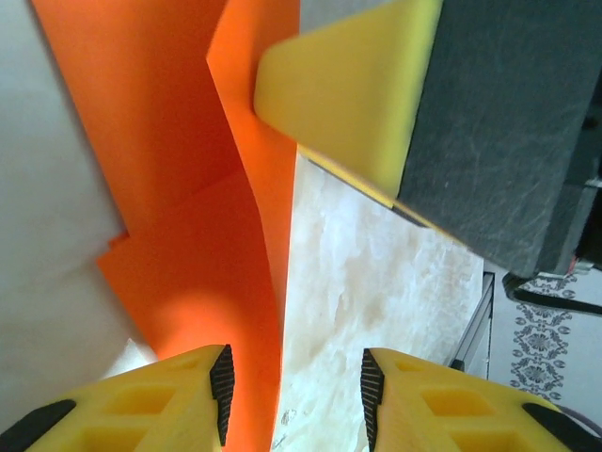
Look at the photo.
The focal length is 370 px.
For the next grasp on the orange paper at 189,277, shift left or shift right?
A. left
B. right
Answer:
A
